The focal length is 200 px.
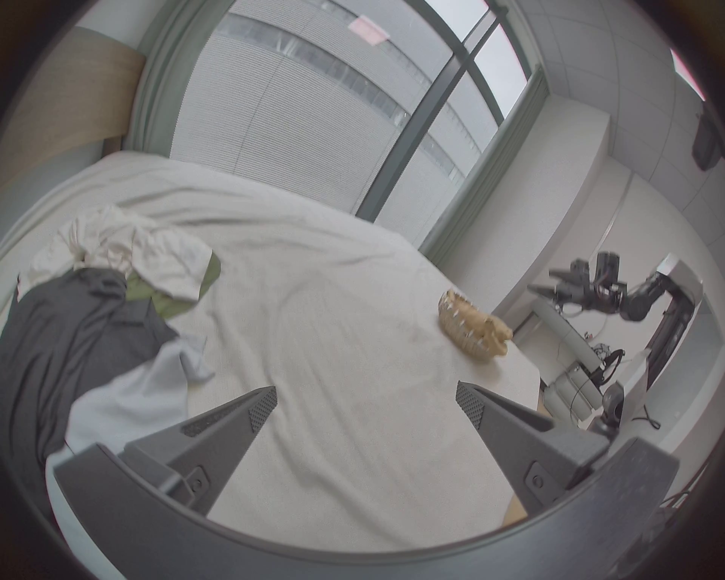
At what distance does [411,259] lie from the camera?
108.3 centimetres

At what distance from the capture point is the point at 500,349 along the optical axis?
18.41 inches

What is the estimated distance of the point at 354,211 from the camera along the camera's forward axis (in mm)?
1448

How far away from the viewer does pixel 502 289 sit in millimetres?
1647

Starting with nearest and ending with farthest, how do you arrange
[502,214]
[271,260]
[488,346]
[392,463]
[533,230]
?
[392,463]
[271,260]
[488,346]
[533,230]
[502,214]

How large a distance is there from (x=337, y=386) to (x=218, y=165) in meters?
1.224

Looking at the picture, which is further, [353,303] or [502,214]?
[502,214]

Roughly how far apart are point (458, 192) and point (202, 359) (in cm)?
203.2

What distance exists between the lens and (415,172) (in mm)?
1340

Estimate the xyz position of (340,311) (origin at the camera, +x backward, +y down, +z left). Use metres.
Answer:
(-0.403, 0.044, 0.043)

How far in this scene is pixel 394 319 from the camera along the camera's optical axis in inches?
18.91

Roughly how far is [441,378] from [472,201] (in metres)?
1.878

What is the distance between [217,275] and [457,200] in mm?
1896

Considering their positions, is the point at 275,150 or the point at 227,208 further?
the point at 275,150

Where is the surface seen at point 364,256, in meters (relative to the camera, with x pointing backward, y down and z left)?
(-0.720, -0.127, -0.012)

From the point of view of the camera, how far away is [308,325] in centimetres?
32.9

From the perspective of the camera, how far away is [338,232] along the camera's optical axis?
2.547 feet

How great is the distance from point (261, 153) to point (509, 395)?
1.541m

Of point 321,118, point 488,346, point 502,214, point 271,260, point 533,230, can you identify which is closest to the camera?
point 271,260

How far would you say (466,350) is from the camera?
513mm

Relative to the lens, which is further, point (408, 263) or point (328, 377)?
point (408, 263)

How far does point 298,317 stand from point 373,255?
509 millimetres

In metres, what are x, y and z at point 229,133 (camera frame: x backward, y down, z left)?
(-0.730, -0.829, 0.699)
